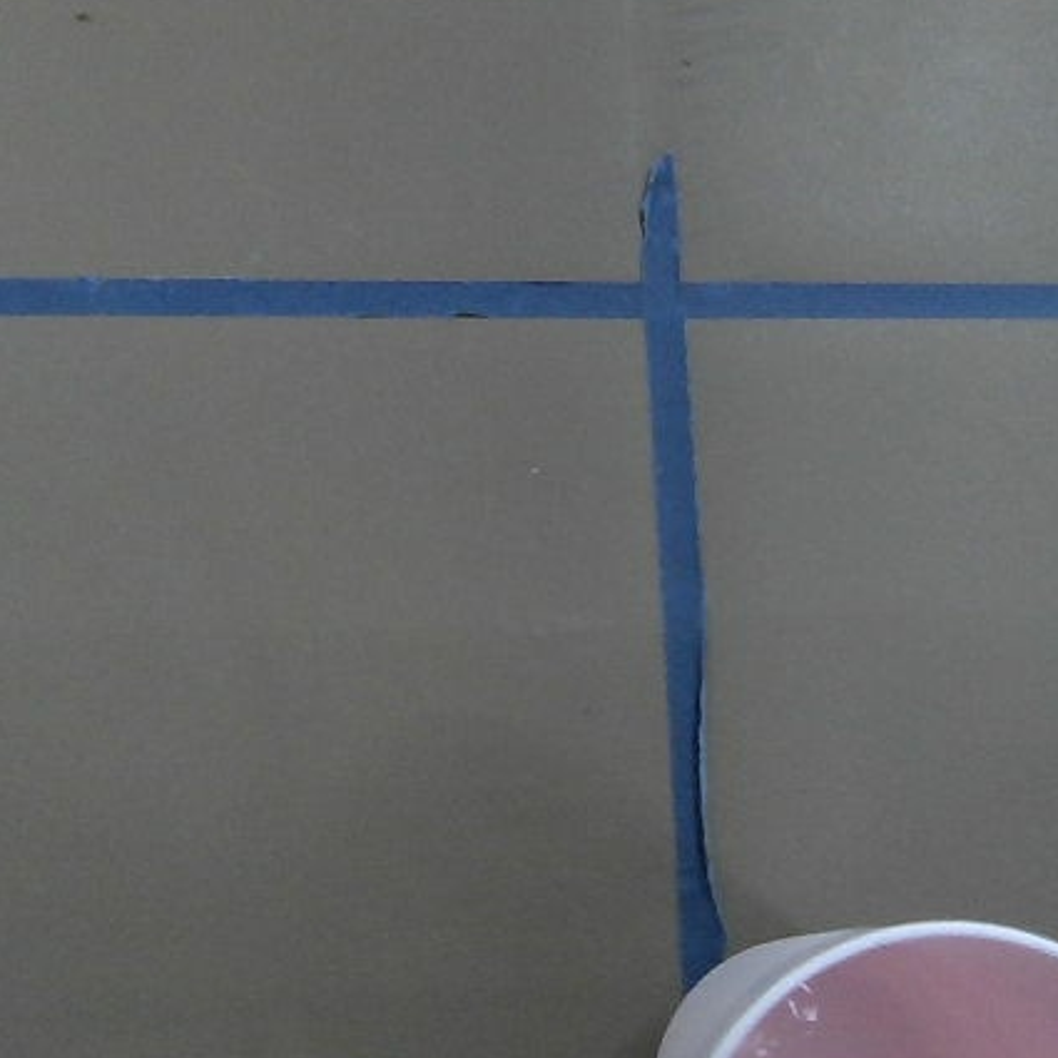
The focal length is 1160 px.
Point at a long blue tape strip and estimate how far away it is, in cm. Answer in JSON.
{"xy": [700, 922], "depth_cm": 26.0}
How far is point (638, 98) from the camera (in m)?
0.316
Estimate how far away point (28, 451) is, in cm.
27.7
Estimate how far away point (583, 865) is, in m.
0.261
